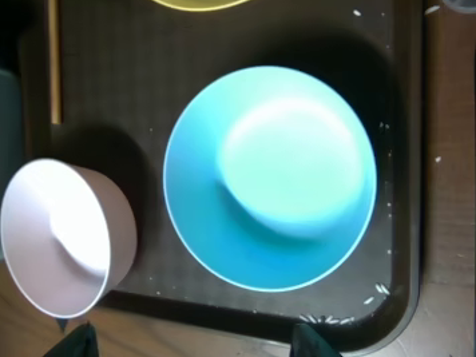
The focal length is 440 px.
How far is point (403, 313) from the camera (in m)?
0.23
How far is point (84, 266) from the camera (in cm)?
37.1
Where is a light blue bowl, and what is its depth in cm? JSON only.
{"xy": [270, 166], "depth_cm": 26.8}
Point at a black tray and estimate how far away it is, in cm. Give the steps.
Position in the image: (146, 51)
Endpoints: (235, 332), (237, 7)
Span in pixels = sqrt((237 - 235)**2 + (332 - 7)**2) = 325 px
Real span ~ 21.4 cm
Distance from the camera = focal length * real span / span in pixels = 440 * 21.4 / 325 = 29.0 cm
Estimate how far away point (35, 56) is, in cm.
37.3
